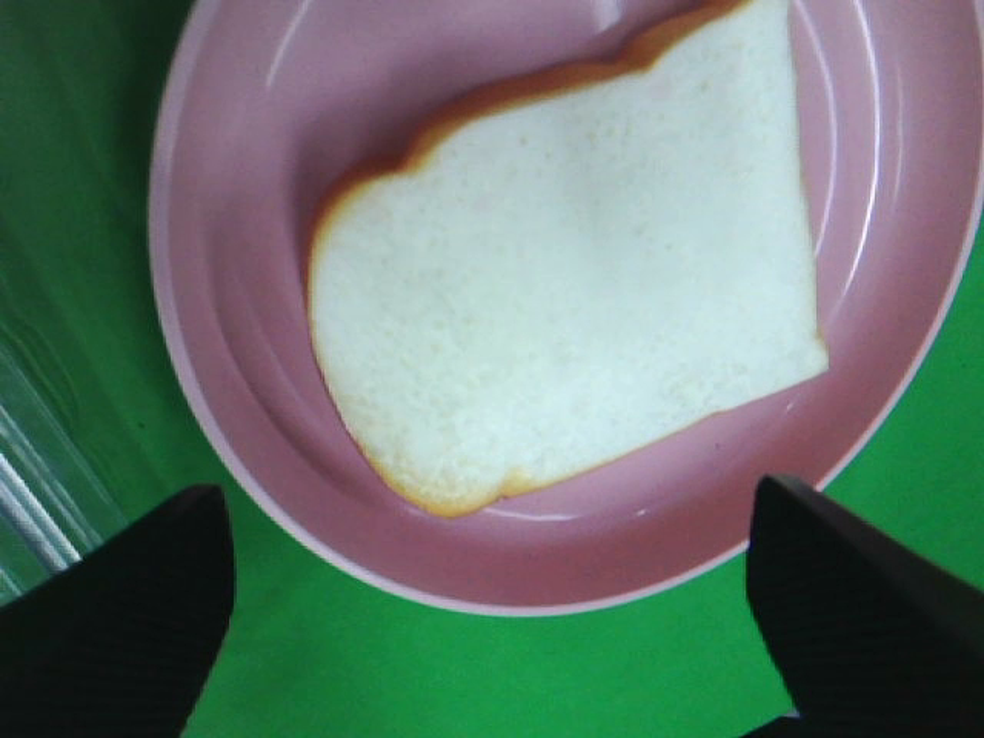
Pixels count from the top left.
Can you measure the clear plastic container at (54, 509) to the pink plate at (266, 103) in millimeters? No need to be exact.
118 millimetres
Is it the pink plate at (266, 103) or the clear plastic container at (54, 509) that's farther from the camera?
the clear plastic container
